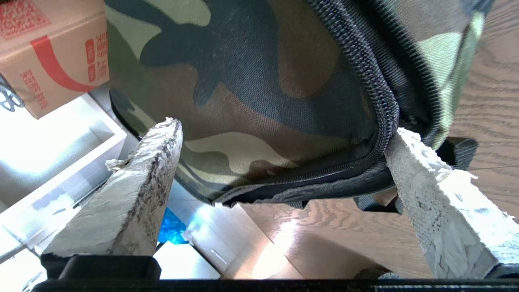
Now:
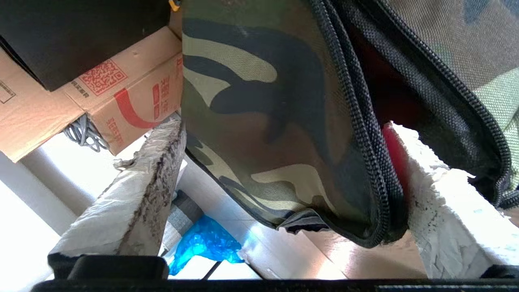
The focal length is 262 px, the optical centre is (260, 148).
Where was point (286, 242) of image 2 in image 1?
[230, 223]
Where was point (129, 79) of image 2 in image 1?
[53, 26]
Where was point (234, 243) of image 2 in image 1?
[179, 224]
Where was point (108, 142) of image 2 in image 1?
[24, 100]
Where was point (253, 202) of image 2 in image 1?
[188, 174]
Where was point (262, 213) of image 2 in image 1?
[198, 187]
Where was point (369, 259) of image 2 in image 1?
[307, 239]
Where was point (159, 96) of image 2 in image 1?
[95, 55]
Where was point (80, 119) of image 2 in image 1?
out of view
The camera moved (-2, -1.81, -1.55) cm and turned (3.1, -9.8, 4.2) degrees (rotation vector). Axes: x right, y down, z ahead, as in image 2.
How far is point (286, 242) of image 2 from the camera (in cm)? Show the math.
In image 1: (230, 223)
Lens distortion: small
Without the rotation = (230, 223) rotated by (-3.1, 9.8, -4.2) degrees = (281, 239)
Shift in x = 281 - 286 = -5 px, too small to triangulate
Estimated depth ~ 101.5 cm
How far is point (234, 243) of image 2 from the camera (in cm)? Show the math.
In image 1: (179, 224)
Lens distortion: small
Without the rotation = (179, 224) rotated by (-3.1, 9.8, -4.2) degrees = (231, 241)
Shift in x = 231 - 234 = -3 px, too small to triangulate
Estimated depth ~ 188.6 cm
